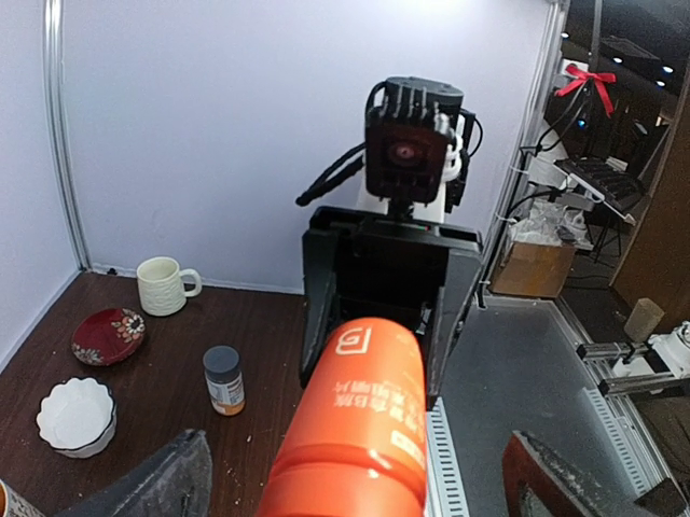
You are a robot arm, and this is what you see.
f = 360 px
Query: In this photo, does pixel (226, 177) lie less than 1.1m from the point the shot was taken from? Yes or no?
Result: yes
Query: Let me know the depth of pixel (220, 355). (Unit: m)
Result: 0.471m.
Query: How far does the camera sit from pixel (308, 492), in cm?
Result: The depth is 8.1cm.
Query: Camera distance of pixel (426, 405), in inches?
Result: That's 5.7in.
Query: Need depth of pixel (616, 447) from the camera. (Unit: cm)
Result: I'd estimate 50.1cm.
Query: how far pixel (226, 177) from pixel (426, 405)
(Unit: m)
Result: Close to 0.680m.
